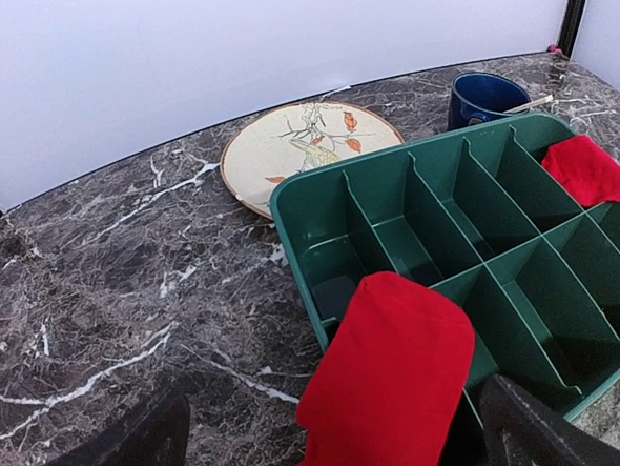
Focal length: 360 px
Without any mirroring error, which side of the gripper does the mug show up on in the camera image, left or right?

right

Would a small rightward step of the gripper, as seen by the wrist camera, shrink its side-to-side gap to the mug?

yes

